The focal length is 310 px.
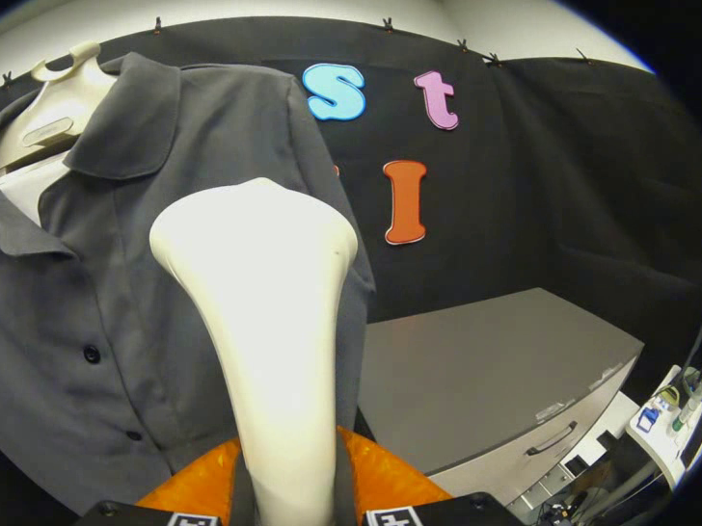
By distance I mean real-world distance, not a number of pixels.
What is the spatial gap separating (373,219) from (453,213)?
1.129 feet

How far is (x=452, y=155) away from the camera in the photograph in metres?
1.023

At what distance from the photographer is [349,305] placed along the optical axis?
0.243 m

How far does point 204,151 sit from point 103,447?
1.001 feet

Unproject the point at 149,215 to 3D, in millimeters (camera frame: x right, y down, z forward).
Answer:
(-130, -41, 173)

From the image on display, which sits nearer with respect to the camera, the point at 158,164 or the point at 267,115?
the point at 158,164

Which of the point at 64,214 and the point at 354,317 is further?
the point at 354,317

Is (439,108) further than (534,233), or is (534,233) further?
(534,233)

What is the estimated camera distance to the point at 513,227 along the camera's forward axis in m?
1.214

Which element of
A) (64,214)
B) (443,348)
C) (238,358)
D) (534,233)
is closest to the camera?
(238,358)

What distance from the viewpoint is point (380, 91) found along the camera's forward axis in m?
0.856

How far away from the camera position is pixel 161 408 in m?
0.188

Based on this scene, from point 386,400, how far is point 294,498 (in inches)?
11.01

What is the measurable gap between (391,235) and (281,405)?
3.012 feet

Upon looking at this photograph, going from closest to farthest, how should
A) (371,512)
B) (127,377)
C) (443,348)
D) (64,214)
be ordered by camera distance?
(371,512), (64,214), (127,377), (443,348)

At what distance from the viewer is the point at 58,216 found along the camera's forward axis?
13.6 cm

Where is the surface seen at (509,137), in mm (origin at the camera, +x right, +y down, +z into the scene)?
(713, -637, 1101)

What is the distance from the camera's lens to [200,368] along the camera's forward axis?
0.200 metres

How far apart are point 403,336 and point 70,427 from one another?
1.565ft

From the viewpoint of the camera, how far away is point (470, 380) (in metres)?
0.366

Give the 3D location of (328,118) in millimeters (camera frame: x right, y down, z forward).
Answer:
(-44, -482, 808)

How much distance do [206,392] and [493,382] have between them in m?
0.344

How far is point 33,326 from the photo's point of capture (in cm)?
13.0
